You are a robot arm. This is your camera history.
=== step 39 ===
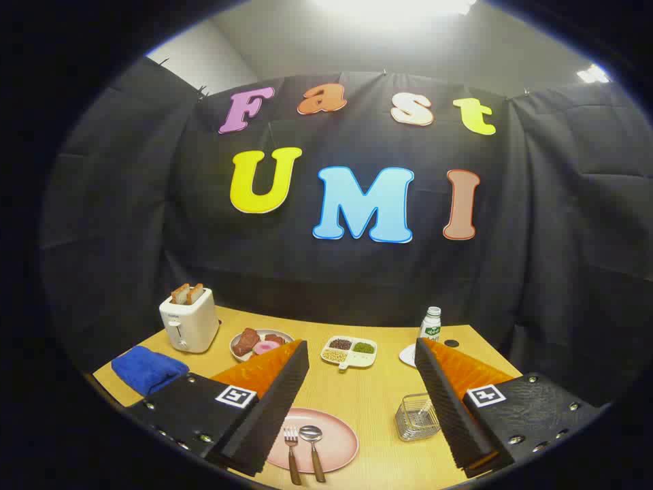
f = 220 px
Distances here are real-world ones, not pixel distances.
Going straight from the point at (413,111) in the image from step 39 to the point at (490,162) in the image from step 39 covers 38.1cm.
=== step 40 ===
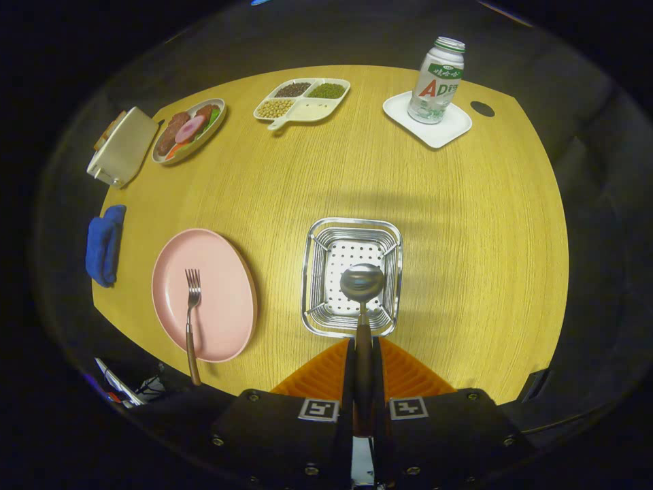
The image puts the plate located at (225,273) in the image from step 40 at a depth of 28.0cm.
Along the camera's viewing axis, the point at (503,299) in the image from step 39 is 64.8cm out.
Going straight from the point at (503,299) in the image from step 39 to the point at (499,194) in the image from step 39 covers 49.8cm.
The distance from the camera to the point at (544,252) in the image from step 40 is 21.0cm.
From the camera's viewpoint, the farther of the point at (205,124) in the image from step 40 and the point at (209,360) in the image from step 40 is the point at (205,124) in the image from step 40.
